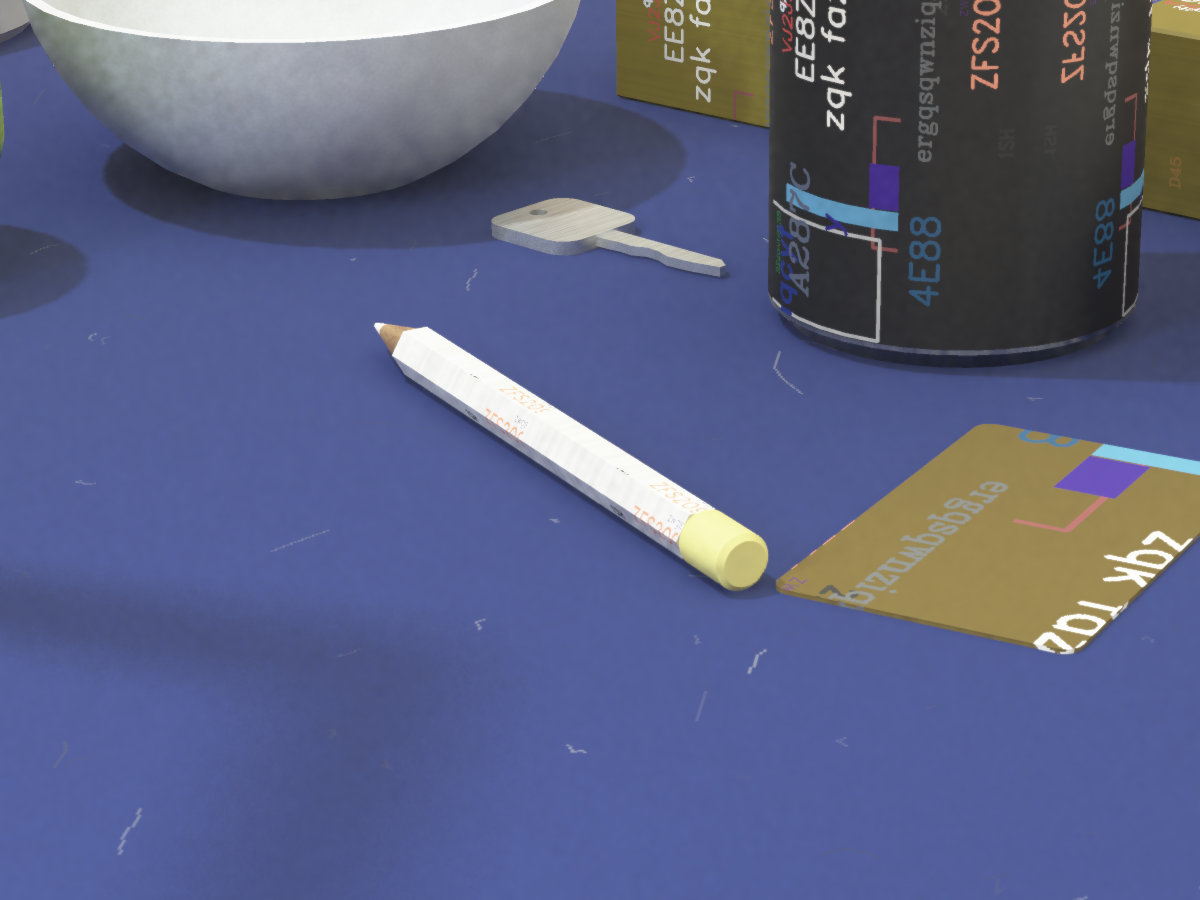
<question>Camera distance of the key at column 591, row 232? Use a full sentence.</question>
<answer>The key at column 591, row 232 lies at roughly 28.9 inches from the camera.</answer>
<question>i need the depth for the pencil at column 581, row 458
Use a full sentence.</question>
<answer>The pencil at column 581, row 458 sits 23.6 inches from the camera.</answer>
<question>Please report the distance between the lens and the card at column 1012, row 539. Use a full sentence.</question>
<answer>The camera is separated from the card at column 1012, row 539 by 22.9 inches.</answer>
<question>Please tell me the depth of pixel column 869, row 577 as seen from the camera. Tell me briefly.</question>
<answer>Pixel column 869, row 577 sits 22.3 inches from the camera.</answer>
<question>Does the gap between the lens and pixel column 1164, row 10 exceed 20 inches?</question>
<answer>yep</answer>
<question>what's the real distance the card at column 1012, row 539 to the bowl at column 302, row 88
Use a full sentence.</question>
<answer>The 3D distance between the card at column 1012, row 539 and the bowl at column 302, row 88 comes to 8.5 inches.</answer>
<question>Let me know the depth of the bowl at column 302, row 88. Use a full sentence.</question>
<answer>As far as I can tell, the bowl at column 302, row 88 is 28.5 inches from the camera.</answer>
